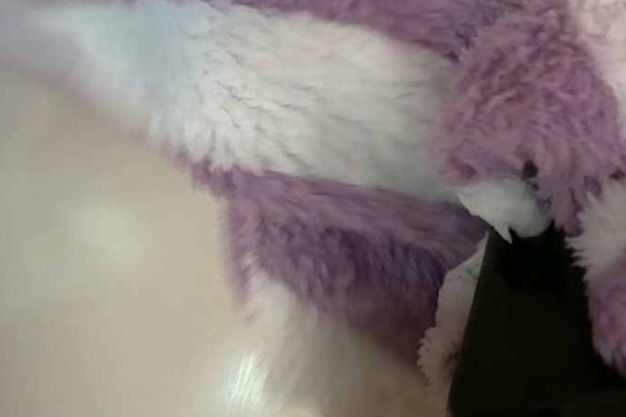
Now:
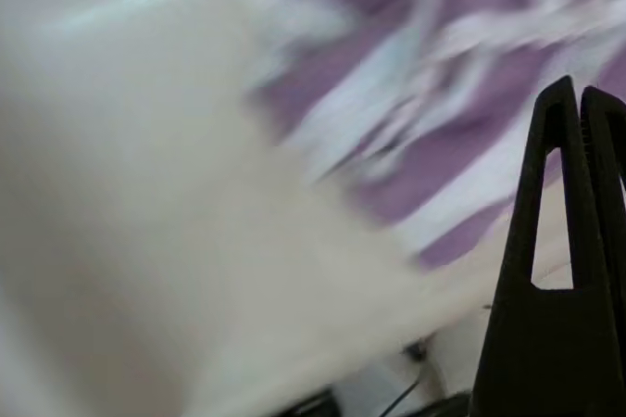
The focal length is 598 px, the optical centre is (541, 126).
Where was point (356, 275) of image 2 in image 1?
out of view
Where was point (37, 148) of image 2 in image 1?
out of view
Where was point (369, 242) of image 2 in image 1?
out of view
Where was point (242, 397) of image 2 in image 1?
out of view
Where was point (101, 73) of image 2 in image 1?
out of view
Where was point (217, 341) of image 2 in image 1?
out of view
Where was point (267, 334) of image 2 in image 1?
out of view
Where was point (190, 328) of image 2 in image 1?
out of view
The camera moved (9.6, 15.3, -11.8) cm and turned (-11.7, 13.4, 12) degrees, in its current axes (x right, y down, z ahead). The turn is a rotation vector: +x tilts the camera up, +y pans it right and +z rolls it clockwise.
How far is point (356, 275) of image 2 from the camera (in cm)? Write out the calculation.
In image 1: out of view, so can't triangulate
Depth by eye ~ 30.0 cm
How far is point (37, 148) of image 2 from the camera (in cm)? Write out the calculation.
In image 1: out of view, so can't triangulate
Depth by eye ~ 25.8 cm
